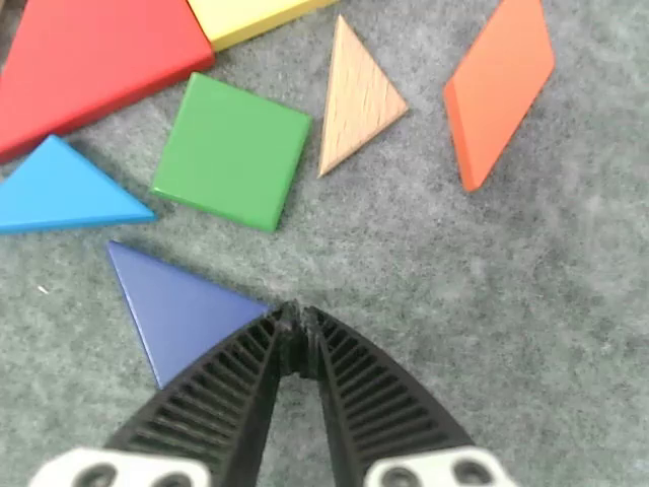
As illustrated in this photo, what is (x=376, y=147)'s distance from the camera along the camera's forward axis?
14.5cm

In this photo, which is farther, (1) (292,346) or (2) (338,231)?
(2) (338,231)

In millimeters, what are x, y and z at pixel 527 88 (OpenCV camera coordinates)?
(65, -47, 145)

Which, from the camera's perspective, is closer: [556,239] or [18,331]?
[18,331]

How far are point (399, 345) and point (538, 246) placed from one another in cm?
5.6

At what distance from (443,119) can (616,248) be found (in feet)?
0.236

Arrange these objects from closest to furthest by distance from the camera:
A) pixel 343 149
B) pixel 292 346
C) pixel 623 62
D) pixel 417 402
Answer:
pixel 417 402 → pixel 292 346 → pixel 343 149 → pixel 623 62

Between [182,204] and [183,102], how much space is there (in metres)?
0.028

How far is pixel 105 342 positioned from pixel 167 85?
7.4 centimetres

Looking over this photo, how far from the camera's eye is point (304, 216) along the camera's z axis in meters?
0.140

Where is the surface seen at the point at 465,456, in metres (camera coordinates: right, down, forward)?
(0.023, 0.034, 0.072)

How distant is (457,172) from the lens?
14.9 cm

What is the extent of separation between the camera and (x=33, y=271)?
12.6cm

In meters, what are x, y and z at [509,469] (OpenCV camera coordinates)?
(0.058, 0.070, 0.140)

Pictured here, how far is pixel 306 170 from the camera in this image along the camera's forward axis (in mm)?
141

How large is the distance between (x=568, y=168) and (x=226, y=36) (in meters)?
0.117

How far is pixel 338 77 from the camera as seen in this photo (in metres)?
0.135

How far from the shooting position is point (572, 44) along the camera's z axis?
157mm

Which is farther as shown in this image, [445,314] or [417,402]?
[445,314]

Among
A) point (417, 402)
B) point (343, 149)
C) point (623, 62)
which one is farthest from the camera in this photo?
point (623, 62)

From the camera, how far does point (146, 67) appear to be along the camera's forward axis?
0.413 ft

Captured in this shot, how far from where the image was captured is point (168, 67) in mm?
127

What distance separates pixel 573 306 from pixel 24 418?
164 millimetres
